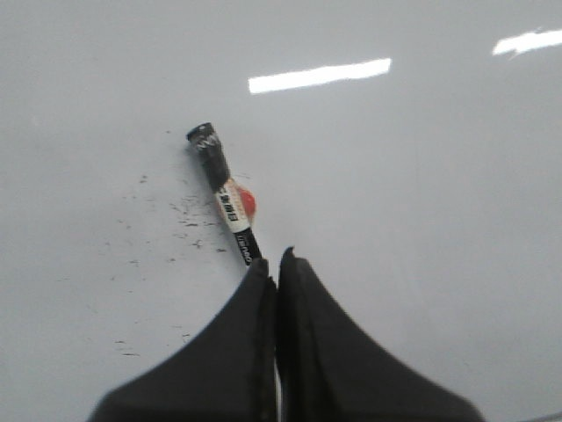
Prompt: Please tell me the depth of the point at x=432, y=339 as seen from the camera. Answer in inches. No need to be exact. Return JSON.
Response: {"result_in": 15}

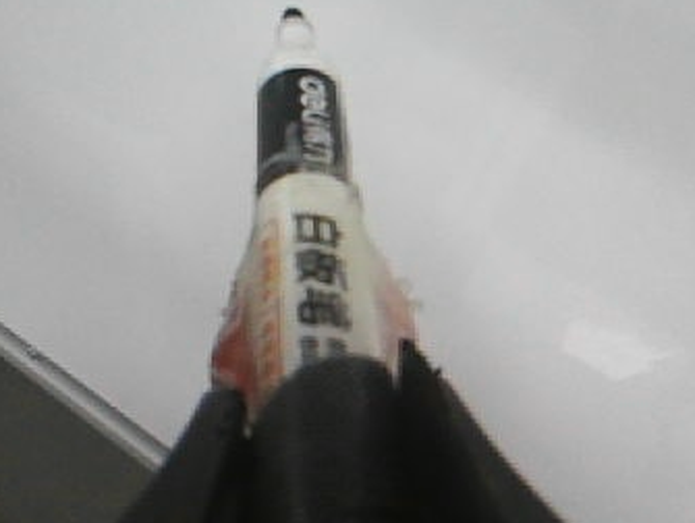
Prompt: Please tell me the depth of the point at x=573, y=17 as seen from the camera. Answer in inches. No need to be exact. Return JSON.
Response: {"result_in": 11}

